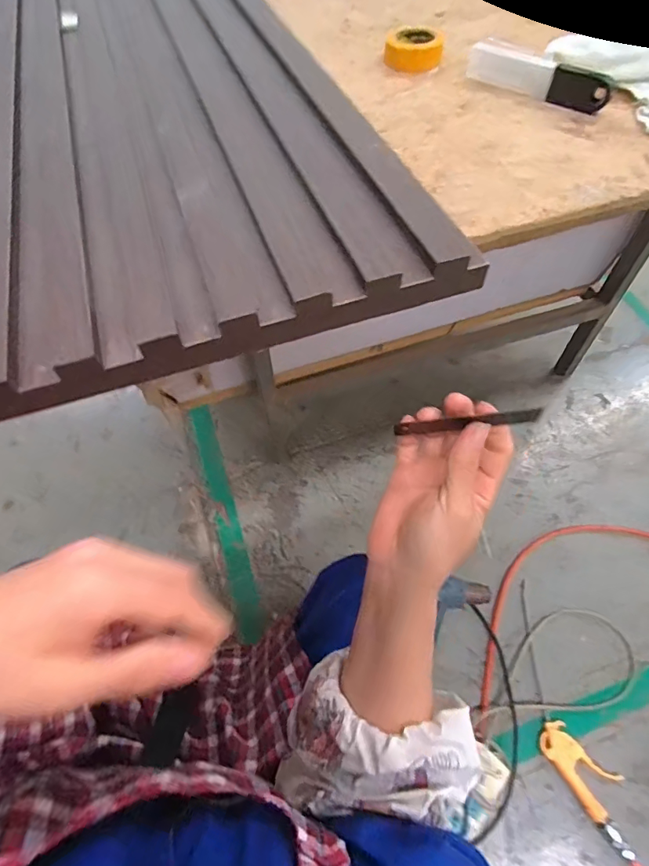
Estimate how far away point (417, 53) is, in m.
0.432
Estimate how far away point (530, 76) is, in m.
0.386
